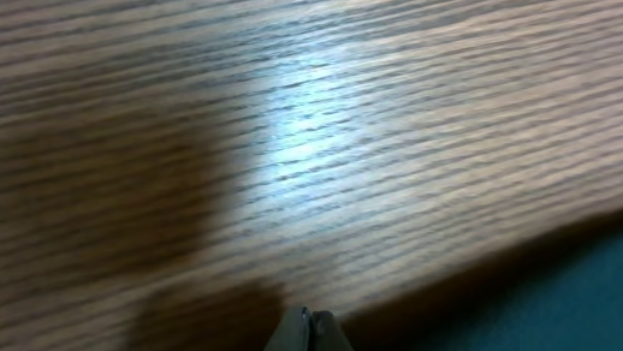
Q1. Is the spot at (x=57, y=241) further back in the scene than the spot at (x=597, y=284)?
1. No
2. Yes
A1. 1.

Q2. So is the spot at (x=106, y=275) further from the camera than 2 in, would you say?
1. Yes
2. No
A2. 1.

Q3. depth from camera for the spot at (x=619, y=15)
1. 22 in
2. 11 in
3. 5 in
4. 44 in
A3. 3.

